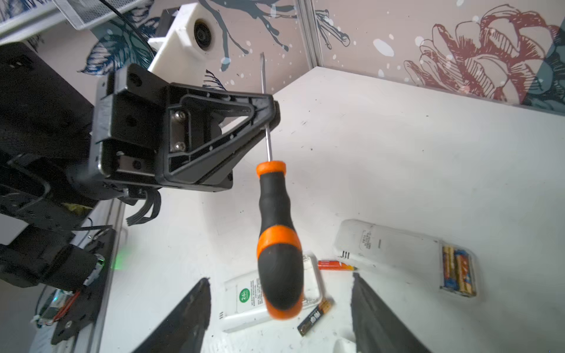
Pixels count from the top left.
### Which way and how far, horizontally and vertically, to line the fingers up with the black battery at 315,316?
3.8 centimetres to the right, then 13.9 centimetres down

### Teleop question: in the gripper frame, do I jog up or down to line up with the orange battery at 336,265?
down

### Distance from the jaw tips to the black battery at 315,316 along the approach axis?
6.5 centimetres

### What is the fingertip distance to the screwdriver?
1.8 centimetres

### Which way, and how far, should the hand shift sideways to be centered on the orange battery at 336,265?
6.9 centimetres to the right

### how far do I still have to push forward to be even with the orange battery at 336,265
10.7 centimetres

